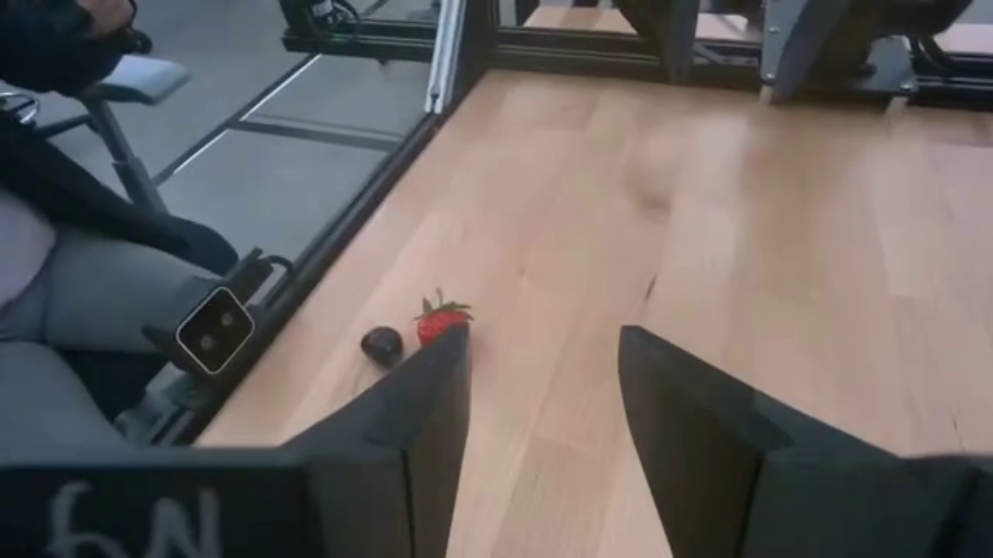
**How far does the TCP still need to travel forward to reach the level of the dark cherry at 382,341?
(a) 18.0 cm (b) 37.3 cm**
(a)

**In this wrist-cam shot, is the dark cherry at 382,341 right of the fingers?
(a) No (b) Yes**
(a)

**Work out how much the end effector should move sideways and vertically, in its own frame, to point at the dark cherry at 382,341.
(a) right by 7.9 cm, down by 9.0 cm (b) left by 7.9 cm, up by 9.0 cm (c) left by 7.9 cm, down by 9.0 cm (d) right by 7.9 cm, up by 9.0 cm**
(c)

